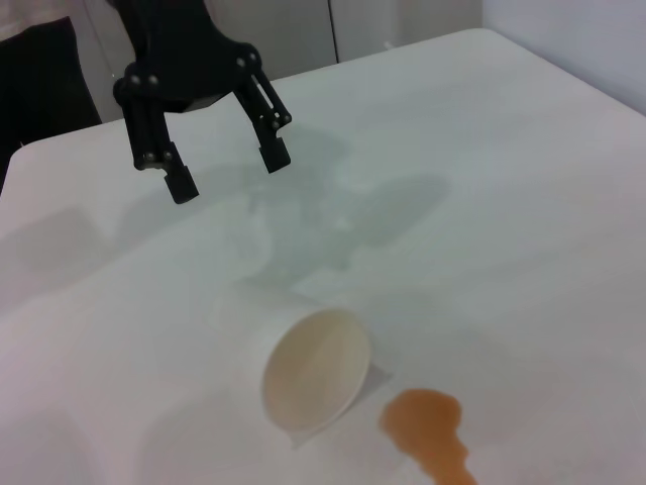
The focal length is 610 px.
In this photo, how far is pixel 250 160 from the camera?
2.033 ft

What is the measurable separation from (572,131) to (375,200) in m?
0.21

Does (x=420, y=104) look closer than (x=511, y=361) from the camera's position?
No

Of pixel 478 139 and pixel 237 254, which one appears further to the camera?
pixel 478 139

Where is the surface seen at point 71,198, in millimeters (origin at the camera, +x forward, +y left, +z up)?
(601, 252, 44)

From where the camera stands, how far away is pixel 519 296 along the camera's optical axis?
421mm

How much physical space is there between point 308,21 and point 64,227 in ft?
3.81

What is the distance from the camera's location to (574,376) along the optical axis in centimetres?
36.4

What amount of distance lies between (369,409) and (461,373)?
6.1 centimetres

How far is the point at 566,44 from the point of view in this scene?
27.02 inches

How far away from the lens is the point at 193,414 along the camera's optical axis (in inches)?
14.76

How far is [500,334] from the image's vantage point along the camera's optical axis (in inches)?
15.59

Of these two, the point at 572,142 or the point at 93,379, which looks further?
the point at 572,142

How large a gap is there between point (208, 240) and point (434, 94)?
0.32m

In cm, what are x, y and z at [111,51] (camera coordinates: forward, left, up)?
(149.2, 52.8, 46.6)

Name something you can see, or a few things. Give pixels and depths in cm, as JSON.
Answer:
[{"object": "blotch", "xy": [430, 428], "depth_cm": 34.7}]

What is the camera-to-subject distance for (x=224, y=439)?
358 mm

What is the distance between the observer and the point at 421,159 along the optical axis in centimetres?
57.9
